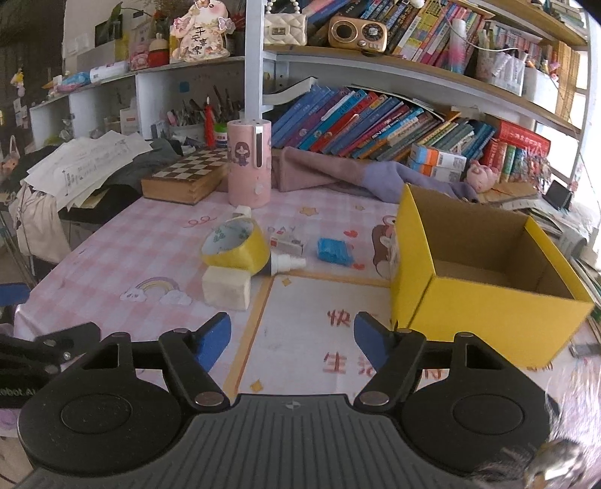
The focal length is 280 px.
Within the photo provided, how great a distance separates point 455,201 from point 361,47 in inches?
16.93

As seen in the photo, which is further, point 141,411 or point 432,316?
point 432,316

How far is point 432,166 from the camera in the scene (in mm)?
625

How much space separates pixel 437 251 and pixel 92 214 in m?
0.70

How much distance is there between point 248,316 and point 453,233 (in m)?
0.32

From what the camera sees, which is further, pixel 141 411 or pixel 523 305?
pixel 523 305

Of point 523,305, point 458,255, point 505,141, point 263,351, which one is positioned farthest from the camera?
point 505,141

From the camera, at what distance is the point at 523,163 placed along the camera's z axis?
1.789 feet

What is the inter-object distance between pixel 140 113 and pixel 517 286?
1071 millimetres

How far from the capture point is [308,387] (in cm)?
24.8

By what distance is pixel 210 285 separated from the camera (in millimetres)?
312

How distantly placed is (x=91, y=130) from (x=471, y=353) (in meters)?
1.35

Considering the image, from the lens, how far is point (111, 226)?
469 mm

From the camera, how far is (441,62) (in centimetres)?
52.2

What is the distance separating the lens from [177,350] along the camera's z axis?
0.251ft

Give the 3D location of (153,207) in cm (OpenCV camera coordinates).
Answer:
(-28.7, -9.0, 53.3)

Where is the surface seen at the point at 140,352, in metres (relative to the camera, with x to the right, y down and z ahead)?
(-0.048, 0.032, 0.076)

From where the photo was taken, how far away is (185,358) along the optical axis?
72 mm

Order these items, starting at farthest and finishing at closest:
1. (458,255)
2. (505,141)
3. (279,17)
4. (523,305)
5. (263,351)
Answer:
1. (505,141)
2. (279,17)
3. (458,255)
4. (263,351)
5. (523,305)

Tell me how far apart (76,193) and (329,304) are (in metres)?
0.64

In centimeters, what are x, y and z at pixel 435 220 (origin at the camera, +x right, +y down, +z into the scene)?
(21.5, -4.4, 37.8)

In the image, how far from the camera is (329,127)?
69.3 centimetres

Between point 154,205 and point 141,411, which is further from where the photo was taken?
point 154,205
